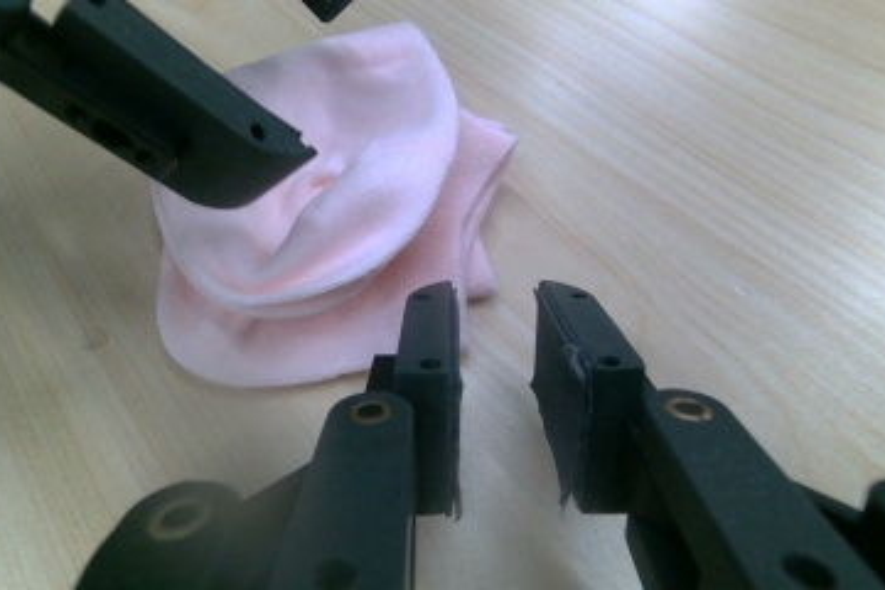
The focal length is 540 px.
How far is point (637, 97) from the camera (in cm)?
18.2
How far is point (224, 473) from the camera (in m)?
0.11
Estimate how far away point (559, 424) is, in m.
0.08
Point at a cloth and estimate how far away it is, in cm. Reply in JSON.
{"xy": [291, 271], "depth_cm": 11.2}
